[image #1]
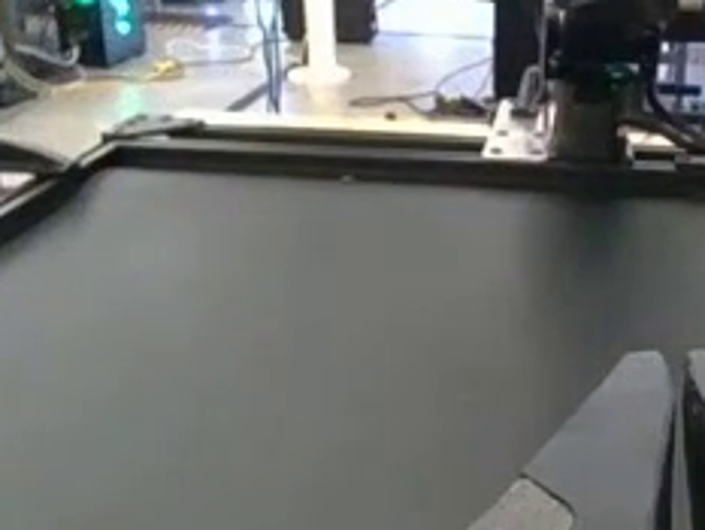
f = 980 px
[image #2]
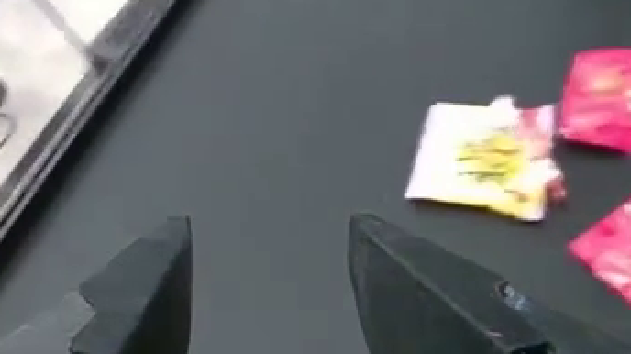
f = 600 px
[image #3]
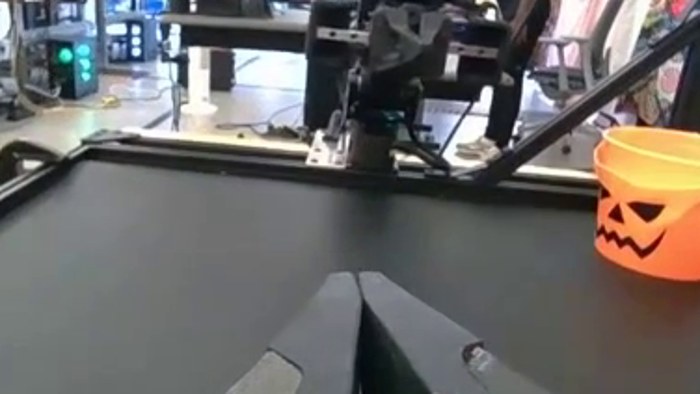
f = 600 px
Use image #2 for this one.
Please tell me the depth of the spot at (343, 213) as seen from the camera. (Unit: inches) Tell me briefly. 16.0 in, roughly.
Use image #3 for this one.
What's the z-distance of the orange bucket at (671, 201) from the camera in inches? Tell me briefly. 21.9 in from the camera.
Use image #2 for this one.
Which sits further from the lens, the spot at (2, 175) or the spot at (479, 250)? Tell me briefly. I'd go with the spot at (2, 175).
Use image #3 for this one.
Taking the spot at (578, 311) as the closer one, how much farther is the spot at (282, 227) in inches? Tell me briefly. 4.1 in.
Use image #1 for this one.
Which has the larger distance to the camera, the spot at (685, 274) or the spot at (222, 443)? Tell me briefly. It's the spot at (685, 274).
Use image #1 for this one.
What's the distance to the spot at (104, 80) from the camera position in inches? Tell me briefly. Looks like 202.0 in.
